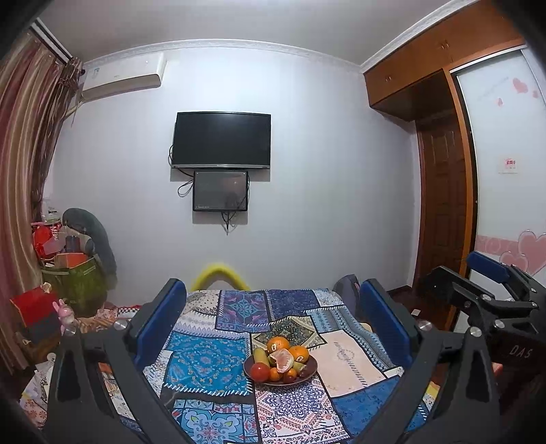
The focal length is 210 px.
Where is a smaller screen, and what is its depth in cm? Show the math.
Location: (220, 191)
Edge pixels: (220, 171), (220, 210)
Size in the image = 210 - 171 = 39 px
Physical size ≈ 27.8 cm
Depth = focal length * physical size / size in the image = 210 * 27.8 / 39 = 149.7 cm
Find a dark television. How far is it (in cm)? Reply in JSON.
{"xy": [222, 140], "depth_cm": 140.3}
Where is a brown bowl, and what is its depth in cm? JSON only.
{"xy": [309, 374], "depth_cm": 41.0}
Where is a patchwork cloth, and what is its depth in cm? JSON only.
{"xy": [212, 365], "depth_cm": 44.5}
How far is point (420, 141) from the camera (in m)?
1.789
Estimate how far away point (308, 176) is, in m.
1.646
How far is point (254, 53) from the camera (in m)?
1.445
